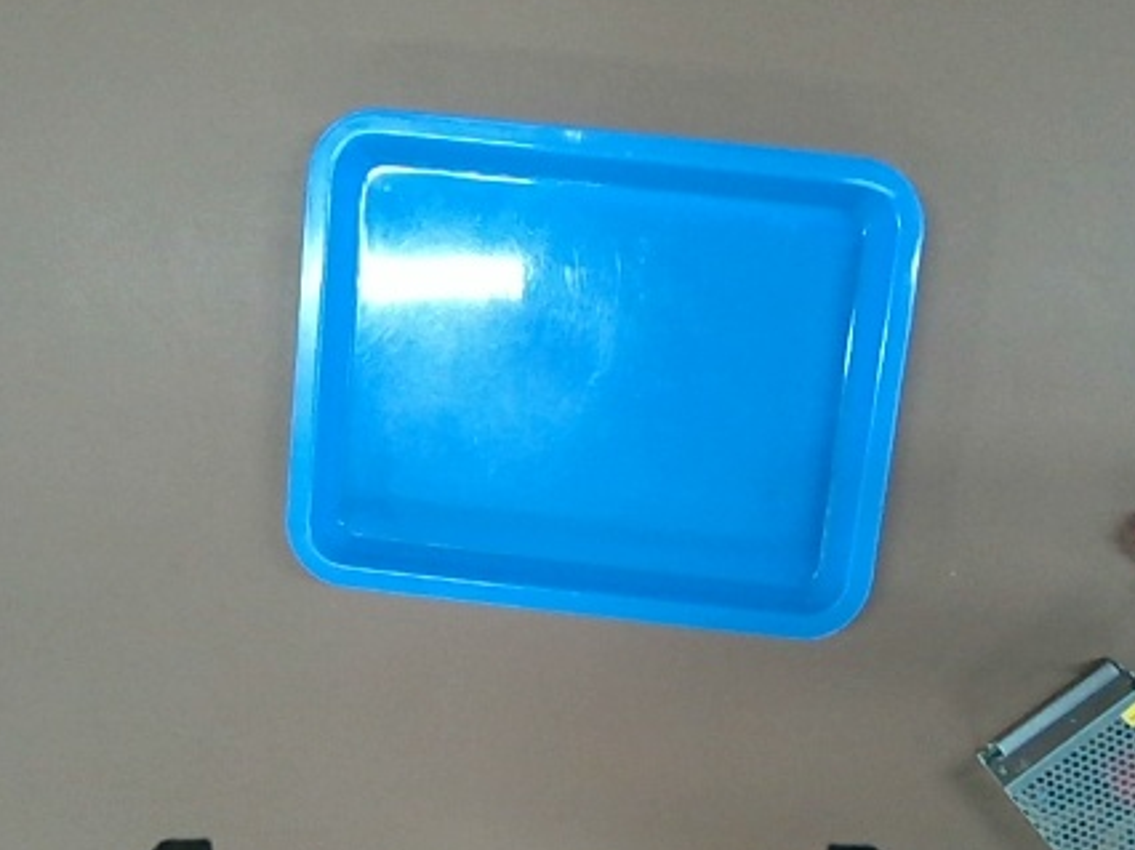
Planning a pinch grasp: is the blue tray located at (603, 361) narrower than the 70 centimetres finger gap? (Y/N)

Y.

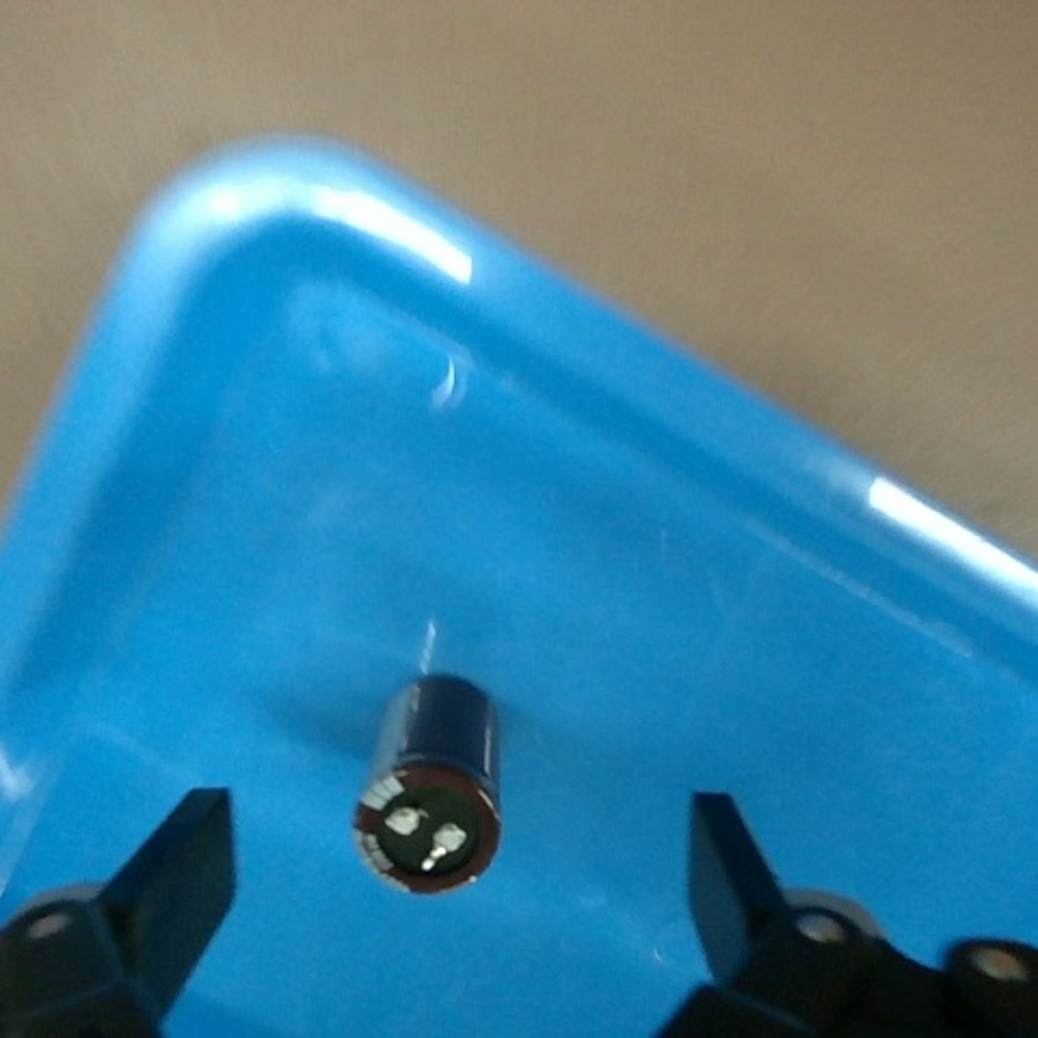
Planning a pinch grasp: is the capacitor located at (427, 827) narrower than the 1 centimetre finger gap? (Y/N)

N.

